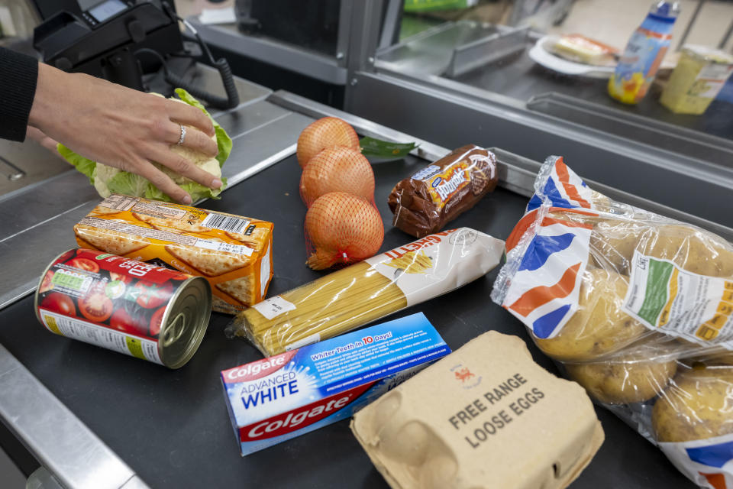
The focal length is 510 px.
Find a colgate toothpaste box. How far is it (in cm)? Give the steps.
Position in the image: (324, 379)
Endpoints: (230, 418), (439, 335)
Size in the image = sqrt((439 - 230)^2 + (418 - 335)^2) = 225 px
Actual size ≈ 16.6 cm
Distance = focal length * actual size / size in the image = 510 * 16.6 / 225 = 37.6 cm
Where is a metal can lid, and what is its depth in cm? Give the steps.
Position in the image: (185, 322)
Endpoints: (169, 367), (201, 276)
Size in the image = sqrt((201 - 169)^2 + (367 - 276)^2) = 96 px
Actual size ≈ 7.6 cm
Distance = focal length * actual size / size in the image = 510 * 7.6 / 96 = 40.4 cm
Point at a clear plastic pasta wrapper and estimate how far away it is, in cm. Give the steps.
Position in the image: (369, 289)
Endpoints: (231, 335), (502, 241)
Size in the image = sqrt((502 - 231)^2 + (335 - 241)^2) = 287 px
Actual size ≈ 26.0 cm
Distance = focal length * actual size / size in the image = 510 * 26.0 / 287 = 46.2 cm
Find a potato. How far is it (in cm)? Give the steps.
Position in the image: (595, 320)
Endpoints: (565, 361), (627, 278)
Size in the image = sqrt((627 - 565)^2 + (361 - 278)^2) = 104 px
Actual size ≈ 7.8 cm
Distance = focal length * actual size / size in the image = 510 * 7.8 / 104 = 38.2 cm
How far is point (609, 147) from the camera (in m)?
0.667
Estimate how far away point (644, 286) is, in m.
0.384
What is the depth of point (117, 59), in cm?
63.3
